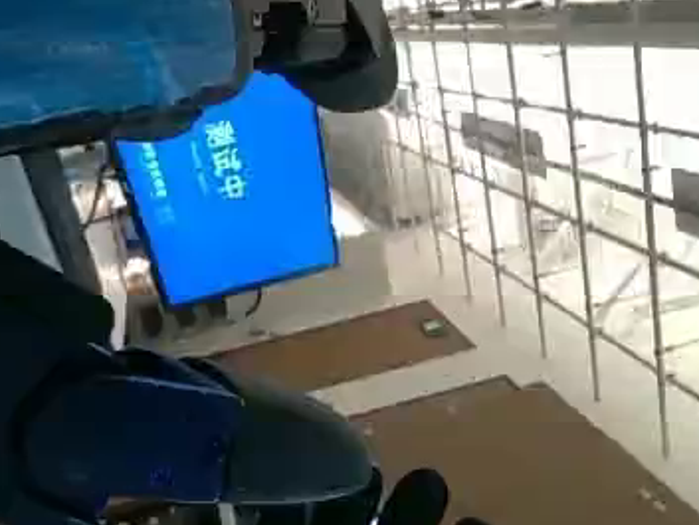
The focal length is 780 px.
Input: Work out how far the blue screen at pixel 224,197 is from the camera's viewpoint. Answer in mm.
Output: Its depth is about 1321 millimetres.
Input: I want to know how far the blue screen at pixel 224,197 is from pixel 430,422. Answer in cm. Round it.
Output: They're about 257 centimetres apart.
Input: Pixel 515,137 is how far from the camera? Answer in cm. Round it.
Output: Close to 441 centimetres.
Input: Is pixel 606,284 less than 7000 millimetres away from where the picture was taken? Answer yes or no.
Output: yes
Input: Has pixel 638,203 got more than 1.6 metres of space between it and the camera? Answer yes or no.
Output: yes
